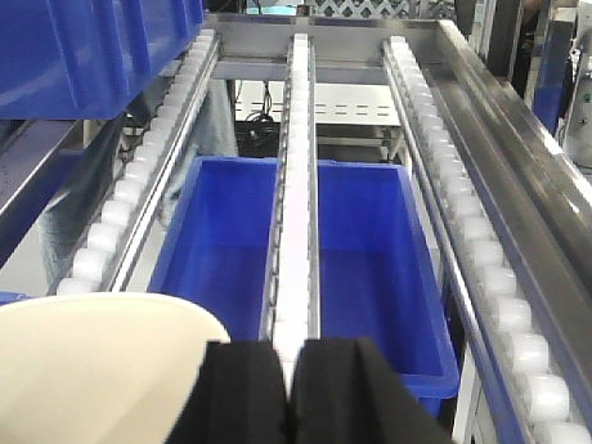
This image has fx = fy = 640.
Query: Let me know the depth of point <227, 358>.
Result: approximately 3.9 inches
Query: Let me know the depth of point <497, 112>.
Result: approximately 28.2 inches
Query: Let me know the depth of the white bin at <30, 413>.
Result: approximately 11.5 inches
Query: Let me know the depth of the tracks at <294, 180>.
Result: approximately 22.3 inches
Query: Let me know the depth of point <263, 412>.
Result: approximately 3.5 inches
